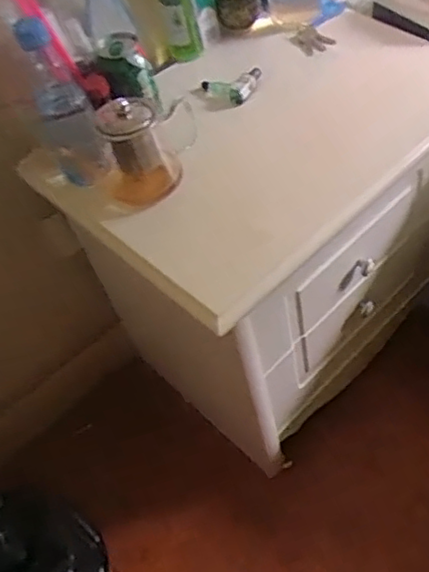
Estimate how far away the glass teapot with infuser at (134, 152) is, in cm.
75.8
